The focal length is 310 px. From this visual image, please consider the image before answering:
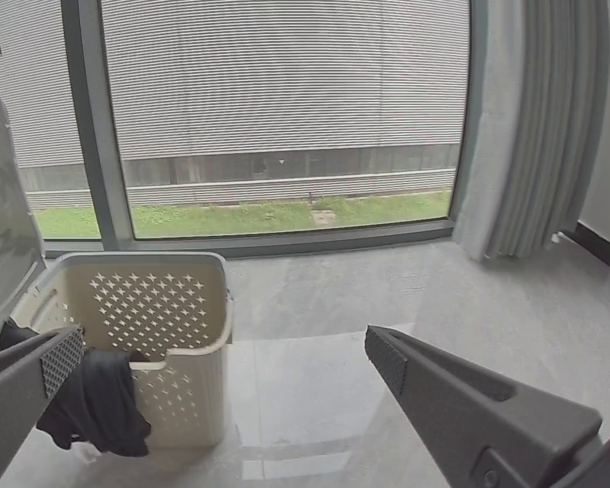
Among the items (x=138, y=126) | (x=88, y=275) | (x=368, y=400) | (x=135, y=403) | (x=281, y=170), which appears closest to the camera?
(x=135, y=403)

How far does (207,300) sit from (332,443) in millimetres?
423

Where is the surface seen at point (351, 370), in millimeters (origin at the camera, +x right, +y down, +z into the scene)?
(132, 335, 819)

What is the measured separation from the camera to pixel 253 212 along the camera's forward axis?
4.039ft

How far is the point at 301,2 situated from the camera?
0.841 meters

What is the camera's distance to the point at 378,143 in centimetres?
120.7

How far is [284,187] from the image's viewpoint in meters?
1.207

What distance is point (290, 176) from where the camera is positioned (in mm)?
1186

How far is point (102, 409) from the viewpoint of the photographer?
0.367 m

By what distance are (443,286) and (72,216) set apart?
1488mm

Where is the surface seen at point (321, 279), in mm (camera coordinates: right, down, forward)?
(60, 129, 1143)

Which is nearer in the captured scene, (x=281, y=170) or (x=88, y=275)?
(x=88, y=275)

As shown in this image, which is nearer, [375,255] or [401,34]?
[401,34]

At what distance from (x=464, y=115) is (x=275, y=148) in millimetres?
855

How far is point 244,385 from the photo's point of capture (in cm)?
74.6

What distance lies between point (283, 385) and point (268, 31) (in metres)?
1.077

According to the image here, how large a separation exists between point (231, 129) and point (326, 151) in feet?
1.245

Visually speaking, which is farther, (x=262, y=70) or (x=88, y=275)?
(x=262, y=70)

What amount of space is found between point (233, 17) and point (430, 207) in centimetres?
118.9

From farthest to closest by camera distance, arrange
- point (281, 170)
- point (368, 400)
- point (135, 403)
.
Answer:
point (281, 170), point (368, 400), point (135, 403)

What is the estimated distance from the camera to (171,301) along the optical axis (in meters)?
0.644

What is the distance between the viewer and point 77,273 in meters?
0.545

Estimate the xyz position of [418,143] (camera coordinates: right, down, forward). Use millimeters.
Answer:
(497, -399, 1256)
